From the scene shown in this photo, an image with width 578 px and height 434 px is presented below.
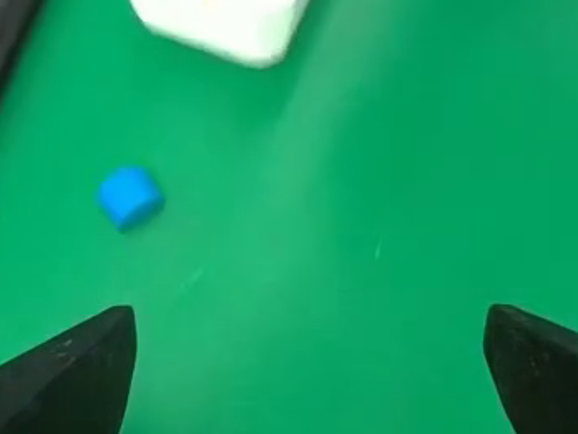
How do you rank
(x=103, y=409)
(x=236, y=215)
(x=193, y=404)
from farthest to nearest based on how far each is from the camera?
(x=236, y=215), (x=193, y=404), (x=103, y=409)

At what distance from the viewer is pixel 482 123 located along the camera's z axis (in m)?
0.393

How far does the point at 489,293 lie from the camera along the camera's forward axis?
35.8 cm

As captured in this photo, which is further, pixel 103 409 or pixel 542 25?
pixel 542 25

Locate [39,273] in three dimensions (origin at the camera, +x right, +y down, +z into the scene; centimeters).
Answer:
(-16.6, 3.7, 34.6)

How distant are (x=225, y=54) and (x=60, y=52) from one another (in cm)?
12.1

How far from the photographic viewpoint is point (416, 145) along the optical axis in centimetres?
38.6

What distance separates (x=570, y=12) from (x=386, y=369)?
30.3 centimetres

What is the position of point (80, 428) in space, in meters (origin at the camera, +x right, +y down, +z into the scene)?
(-0.031, 0.032, 0.078)

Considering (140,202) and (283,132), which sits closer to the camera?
(140,202)

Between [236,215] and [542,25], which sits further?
[542,25]

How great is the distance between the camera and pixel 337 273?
35.7 cm

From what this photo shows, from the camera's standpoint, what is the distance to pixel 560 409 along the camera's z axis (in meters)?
0.086

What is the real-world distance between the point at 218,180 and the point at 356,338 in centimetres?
14.1

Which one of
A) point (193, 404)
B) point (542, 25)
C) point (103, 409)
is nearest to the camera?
point (103, 409)

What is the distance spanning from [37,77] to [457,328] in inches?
13.47

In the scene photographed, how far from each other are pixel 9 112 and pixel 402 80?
284 mm

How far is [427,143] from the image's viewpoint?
0.387 metres

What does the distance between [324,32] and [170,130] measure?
137mm

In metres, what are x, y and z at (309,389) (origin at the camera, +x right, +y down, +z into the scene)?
(0.013, 0.109, 0.334)

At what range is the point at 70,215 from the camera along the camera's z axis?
359 millimetres

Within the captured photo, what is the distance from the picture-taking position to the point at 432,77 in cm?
40.2

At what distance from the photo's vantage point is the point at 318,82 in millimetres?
397
